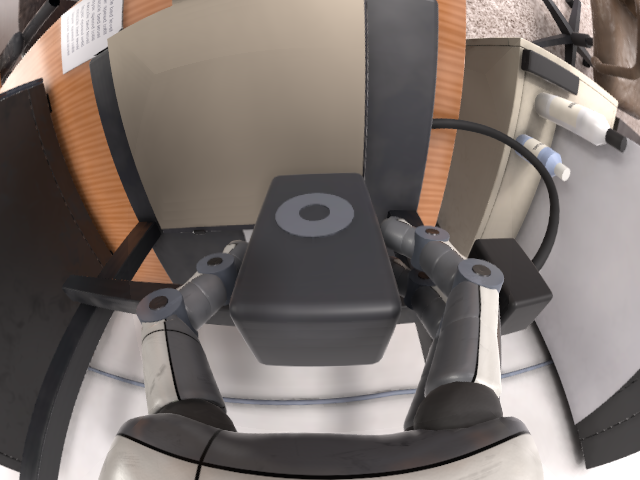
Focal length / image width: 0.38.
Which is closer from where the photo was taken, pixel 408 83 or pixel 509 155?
pixel 408 83

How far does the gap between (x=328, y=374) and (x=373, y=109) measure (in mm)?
356

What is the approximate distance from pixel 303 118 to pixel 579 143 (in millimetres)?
434

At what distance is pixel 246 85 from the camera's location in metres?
0.157

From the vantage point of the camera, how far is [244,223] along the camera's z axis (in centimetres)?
24.1

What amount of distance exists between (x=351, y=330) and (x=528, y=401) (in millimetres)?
441

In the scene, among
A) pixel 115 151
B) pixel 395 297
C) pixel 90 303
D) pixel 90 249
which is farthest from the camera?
pixel 90 249

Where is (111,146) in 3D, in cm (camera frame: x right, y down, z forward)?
(-25.6, -11.5, 20.8)

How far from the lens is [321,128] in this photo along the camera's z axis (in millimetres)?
181

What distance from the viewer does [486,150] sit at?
349mm

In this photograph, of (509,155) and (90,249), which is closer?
(509,155)

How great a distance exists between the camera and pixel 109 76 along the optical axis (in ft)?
0.505

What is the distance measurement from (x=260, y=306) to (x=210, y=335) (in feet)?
1.266

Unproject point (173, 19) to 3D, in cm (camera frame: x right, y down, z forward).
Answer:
(-11.6, -17.4, 11.2)

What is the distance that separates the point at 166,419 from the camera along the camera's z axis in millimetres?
31

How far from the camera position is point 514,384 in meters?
0.270

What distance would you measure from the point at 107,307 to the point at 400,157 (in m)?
0.321

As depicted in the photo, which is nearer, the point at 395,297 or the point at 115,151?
the point at 395,297

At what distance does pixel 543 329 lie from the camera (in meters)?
0.307

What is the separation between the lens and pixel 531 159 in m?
0.208

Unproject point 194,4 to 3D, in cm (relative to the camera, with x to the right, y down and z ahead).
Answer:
(-9.6, -18.0, 10.7)

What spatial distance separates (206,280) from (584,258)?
0.486 meters

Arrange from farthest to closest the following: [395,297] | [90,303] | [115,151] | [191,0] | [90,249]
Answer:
[90,249]
[115,151]
[90,303]
[191,0]
[395,297]
